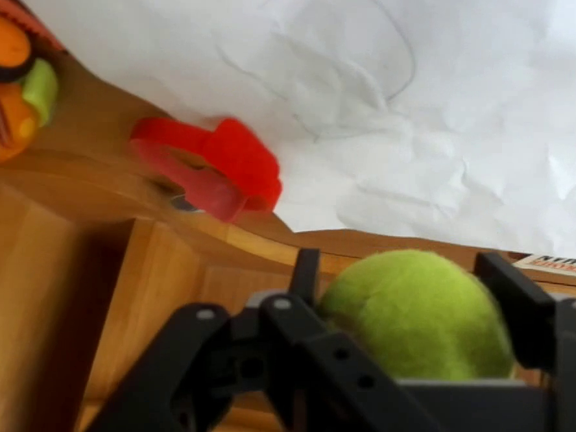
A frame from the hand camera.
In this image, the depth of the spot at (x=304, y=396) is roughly 10.0 centimeters.
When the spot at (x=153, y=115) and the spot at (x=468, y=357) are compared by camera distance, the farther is the spot at (x=153, y=115).
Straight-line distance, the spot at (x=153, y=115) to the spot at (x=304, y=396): 19.2 centimeters.
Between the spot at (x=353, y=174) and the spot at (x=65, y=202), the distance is 24.1 centimeters.
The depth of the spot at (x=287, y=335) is 10.6 centimeters.
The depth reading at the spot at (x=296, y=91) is 20.3 centimeters.
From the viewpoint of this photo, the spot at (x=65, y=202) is 38.0 centimeters away.
